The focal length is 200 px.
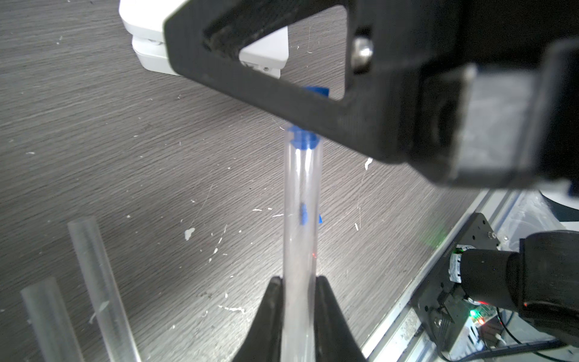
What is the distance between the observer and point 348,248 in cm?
24.6

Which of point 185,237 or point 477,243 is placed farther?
point 477,243

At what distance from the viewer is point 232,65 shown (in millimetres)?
61

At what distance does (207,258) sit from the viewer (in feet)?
0.618

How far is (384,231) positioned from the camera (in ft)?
0.894

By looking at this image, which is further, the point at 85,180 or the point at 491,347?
the point at 491,347

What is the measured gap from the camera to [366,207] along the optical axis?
0.270 meters

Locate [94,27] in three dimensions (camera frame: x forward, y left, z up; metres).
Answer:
(0.199, 0.195, 0.137)

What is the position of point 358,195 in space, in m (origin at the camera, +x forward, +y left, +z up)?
(0.270, -0.089, -0.024)

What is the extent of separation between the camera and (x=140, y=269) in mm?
168

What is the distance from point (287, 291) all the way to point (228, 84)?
7.6 cm

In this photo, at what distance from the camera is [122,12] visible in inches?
5.94

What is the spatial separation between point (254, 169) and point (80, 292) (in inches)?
6.48

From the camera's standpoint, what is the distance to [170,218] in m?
0.185

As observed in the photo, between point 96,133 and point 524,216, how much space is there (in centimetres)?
68.0

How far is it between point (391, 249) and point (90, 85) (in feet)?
1.214

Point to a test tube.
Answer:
(300, 219)

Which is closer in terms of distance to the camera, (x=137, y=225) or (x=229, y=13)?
(x=229, y=13)
